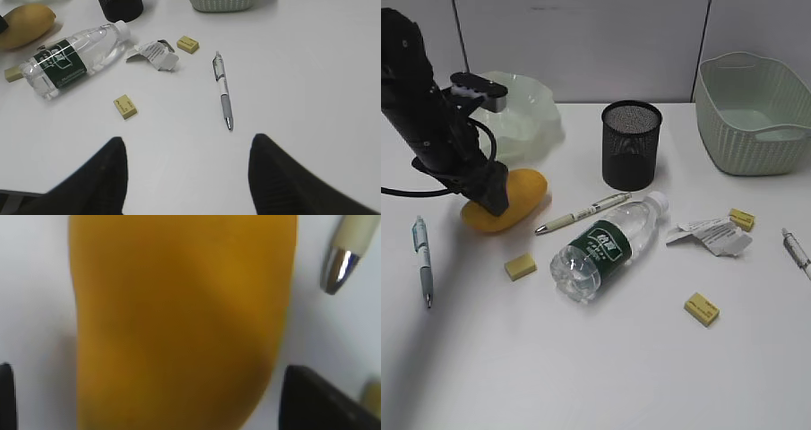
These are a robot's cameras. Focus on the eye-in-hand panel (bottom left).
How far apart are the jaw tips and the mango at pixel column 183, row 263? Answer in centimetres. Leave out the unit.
4
